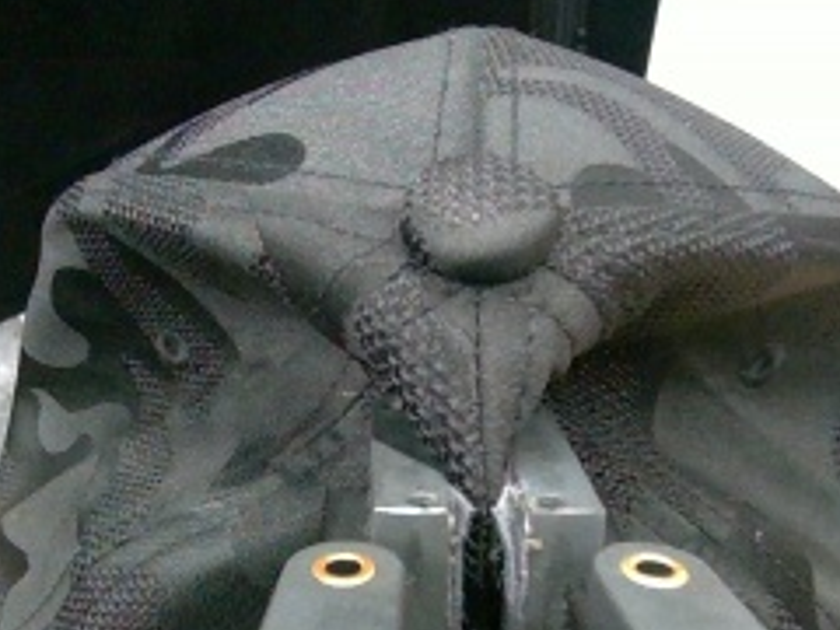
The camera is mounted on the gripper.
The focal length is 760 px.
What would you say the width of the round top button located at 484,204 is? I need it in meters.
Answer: 0.019 meters
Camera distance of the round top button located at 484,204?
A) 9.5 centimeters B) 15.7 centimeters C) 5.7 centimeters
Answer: A
